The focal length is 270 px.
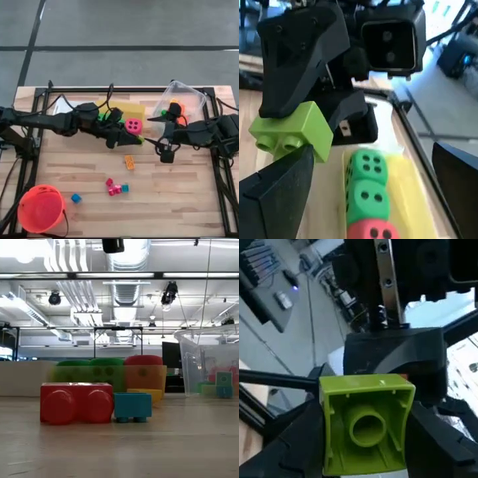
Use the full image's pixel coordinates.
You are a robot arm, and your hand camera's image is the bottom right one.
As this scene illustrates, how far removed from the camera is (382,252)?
6.39 inches

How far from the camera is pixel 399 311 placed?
175 mm

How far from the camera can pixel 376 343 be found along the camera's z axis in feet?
0.519

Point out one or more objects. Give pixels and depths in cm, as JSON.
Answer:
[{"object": "lime-green block", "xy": [367, 423], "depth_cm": 10.0}]

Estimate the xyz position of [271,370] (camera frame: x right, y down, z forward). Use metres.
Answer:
(-0.837, 0.114, 2.569)

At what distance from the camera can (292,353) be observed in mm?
3204

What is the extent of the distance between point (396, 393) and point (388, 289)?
9.0cm

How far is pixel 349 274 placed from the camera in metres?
0.180

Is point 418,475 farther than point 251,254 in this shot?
No

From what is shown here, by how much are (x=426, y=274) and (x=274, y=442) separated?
0.449ft

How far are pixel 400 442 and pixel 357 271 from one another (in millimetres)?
120

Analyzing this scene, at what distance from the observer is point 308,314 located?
4763mm

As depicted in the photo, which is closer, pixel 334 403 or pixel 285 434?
pixel 285 434

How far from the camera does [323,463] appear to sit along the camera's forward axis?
0.091 metres

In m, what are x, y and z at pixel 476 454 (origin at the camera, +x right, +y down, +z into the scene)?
(0.028, 0.023, 0.066)

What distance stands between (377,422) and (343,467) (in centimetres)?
2.0

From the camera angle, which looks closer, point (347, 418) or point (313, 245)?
point (347, 418)

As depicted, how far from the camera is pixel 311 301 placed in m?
5.065
